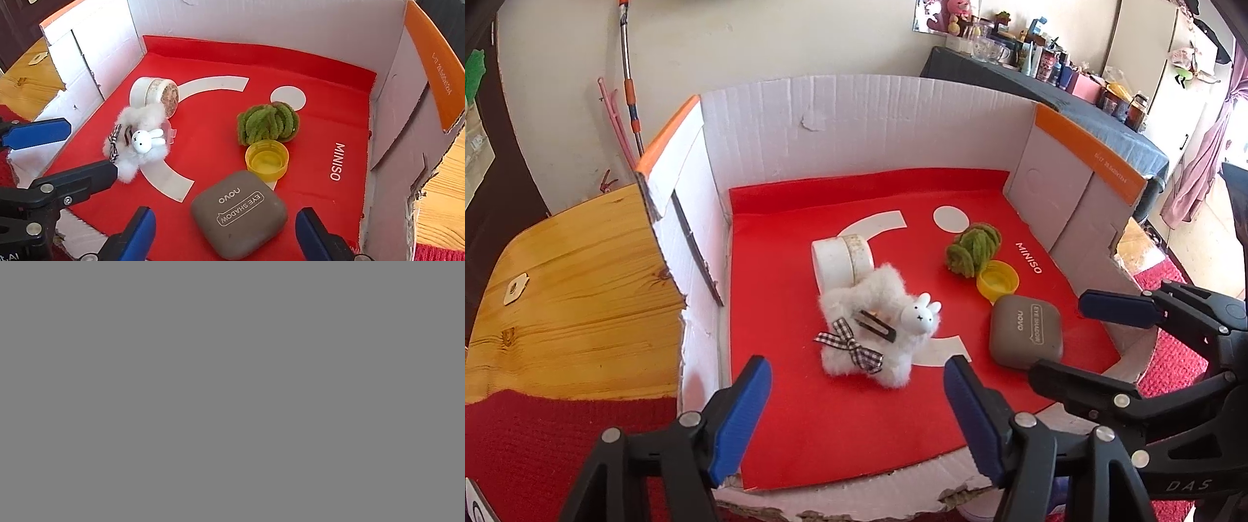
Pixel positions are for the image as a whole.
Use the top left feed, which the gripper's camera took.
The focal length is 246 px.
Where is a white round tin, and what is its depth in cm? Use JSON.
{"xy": [154, 94], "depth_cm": 18.8}
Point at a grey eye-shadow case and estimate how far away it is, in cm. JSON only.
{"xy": [238, 214], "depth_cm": 13.5}
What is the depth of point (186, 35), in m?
0.246
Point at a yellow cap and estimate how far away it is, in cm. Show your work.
Position in the image: (266, 161)
Edges: (250, 144), (285, 173)
Size in pixels = √((285 − 250)² + (173 − 144)²) = 45 px
True size ≈ 3.3 cm
Distance from the camera = focal length × true size / size in pixels = 246 × 3.3 / 45 = 18.0 cm
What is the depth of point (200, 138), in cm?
19.9
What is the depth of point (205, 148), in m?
0.192
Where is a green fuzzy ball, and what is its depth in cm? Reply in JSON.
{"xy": [269, 125], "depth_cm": 17.0}
